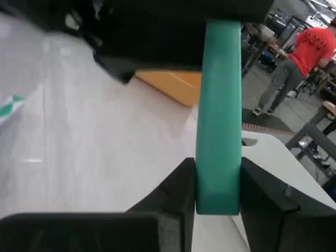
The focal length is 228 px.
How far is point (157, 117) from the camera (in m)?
0.417
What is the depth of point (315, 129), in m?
2.415
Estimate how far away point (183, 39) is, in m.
0.112
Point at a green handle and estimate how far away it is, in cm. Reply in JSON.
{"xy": [218, 189], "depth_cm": 8.9}
